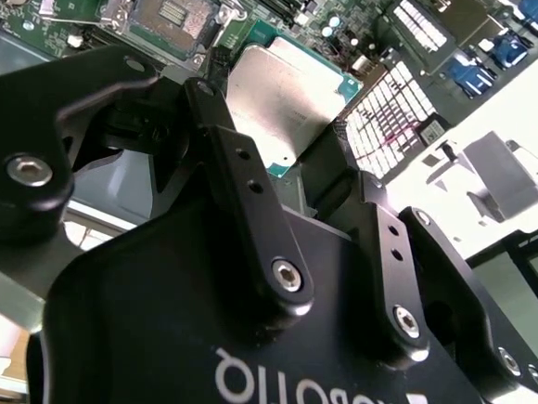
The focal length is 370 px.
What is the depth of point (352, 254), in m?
0.097
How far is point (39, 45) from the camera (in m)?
0.313
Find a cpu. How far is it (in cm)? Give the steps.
Pixel: (286, 97)
Edges: (239, 58), (320, 132)
Size in the image = √((320 - 239)² + (132 - 58)²) = 110 px
True size ≈ 4.6 cm
Depth = focal length · true size / size in the image = 370 · 4.6 / 110 = 15.5 cm
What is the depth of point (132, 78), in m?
0.102
